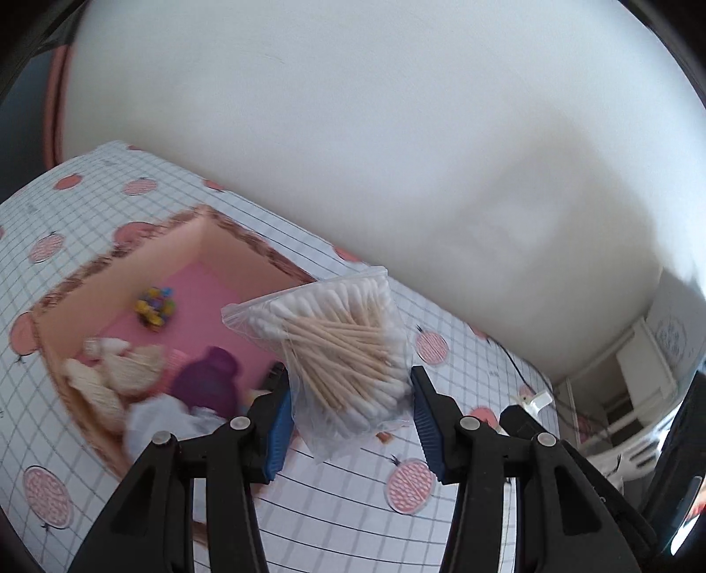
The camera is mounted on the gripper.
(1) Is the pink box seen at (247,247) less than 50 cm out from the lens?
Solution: Yes
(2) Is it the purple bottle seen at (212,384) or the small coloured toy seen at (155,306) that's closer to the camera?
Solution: The purple bottle
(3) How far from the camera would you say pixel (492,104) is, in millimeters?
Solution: 294 mm
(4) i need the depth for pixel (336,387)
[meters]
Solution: 0.100 m
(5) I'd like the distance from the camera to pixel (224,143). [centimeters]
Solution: 43.4 cm
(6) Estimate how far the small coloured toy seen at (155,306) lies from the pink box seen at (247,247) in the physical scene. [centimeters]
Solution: 11.6 cm
